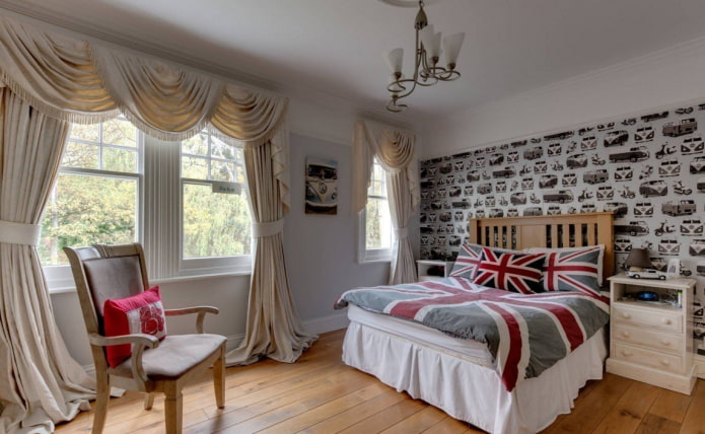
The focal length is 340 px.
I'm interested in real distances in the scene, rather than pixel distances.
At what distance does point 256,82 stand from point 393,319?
8.11ft

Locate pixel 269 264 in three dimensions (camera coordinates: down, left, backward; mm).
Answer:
(433, 764, -3100)

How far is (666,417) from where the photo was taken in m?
2.01

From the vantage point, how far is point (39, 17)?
220 centimetres

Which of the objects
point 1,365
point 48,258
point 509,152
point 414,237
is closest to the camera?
point 1,365

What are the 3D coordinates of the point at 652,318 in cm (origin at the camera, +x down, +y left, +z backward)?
(74, -217, -244)

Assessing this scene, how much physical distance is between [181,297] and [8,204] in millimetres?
1226

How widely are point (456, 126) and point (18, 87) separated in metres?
4.03

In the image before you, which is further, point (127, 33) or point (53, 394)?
point (127, 33)

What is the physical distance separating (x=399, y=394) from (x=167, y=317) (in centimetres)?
188

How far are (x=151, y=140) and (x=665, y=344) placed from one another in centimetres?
409

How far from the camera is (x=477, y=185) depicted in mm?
4070

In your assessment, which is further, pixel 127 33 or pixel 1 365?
pixel 127 33

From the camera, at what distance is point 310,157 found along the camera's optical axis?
139 inches

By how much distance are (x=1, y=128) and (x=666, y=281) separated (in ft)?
14.7

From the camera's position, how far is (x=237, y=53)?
2.76 meters

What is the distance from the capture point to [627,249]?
294 cm

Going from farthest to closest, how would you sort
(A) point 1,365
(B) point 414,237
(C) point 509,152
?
(B) point 414,237 → (C) point 509,152 → (A) point 1,365

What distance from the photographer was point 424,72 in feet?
6.38

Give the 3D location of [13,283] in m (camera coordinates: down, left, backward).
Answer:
(0.40, 2.02, -2.01)

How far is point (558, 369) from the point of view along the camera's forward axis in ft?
6.73

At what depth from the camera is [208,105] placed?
2750mm

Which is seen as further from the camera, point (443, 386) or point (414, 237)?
point (414, 237)
